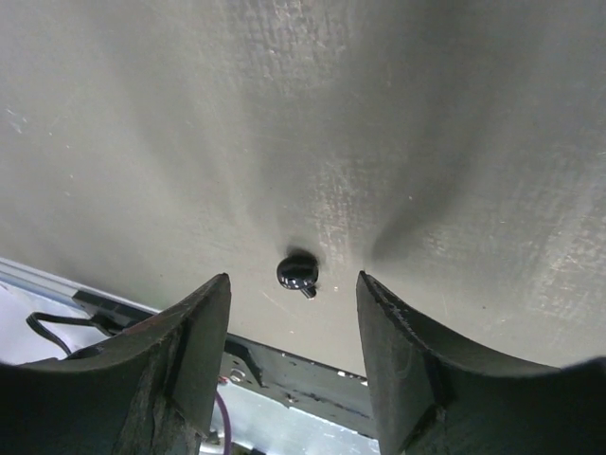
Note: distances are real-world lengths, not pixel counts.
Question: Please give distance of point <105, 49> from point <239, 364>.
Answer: 9.7 inches

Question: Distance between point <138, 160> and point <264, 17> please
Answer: 3.7 inches

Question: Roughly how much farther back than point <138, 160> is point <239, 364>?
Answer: 5.6 inches

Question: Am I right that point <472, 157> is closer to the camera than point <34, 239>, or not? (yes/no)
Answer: yes

